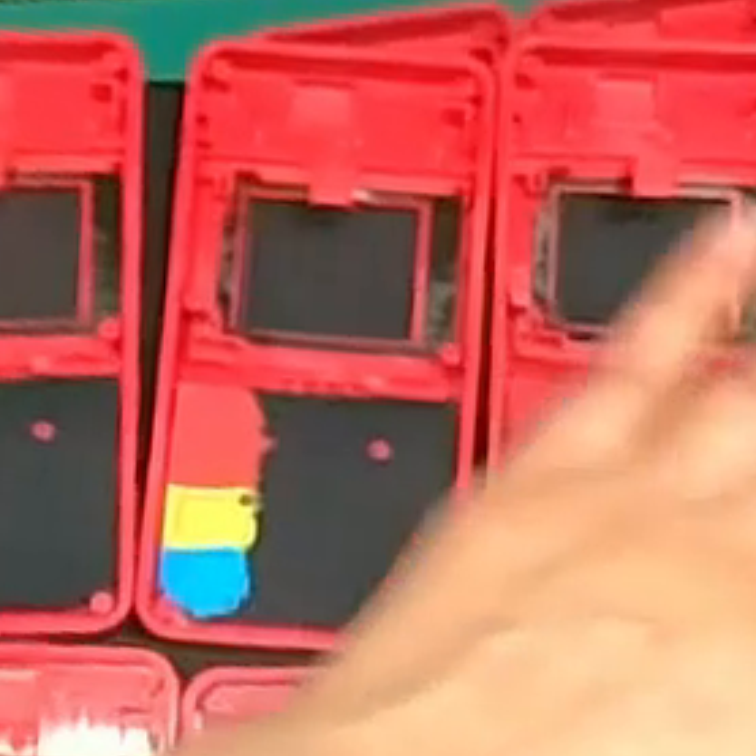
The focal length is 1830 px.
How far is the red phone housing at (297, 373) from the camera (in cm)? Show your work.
Endpoints: (347, 24), (289, 653)
True size: about 12.5 cm
Apparent size = sqrt((347 - 289)^2 + (653 - 24)^2) = 632 px
Depth = focal length * true size / apparent size = 1830 * 12.5 / 632 = 36.2 cm
